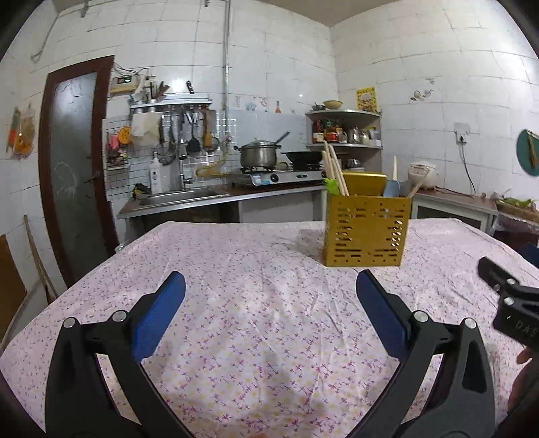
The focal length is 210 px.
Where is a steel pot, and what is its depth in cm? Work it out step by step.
Location: (257, 154)
Endpoints: (261, 140), (269, 168)
Apparent span = √((269 − 261)² + (168 − 140)²) = 29 px
Physical span ≈ 18.7 cm
Distance from the camera = focal length × physical span / apparent span = 210 × 18.7 / 29 = 135.4 cm
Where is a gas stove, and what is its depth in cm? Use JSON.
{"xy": [264, 177], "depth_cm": 120.1}
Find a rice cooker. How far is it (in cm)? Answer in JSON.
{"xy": [418, 169], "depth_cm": 119.1}
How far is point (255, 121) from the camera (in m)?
1.623
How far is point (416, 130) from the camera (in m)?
1.390
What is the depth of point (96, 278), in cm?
27.5
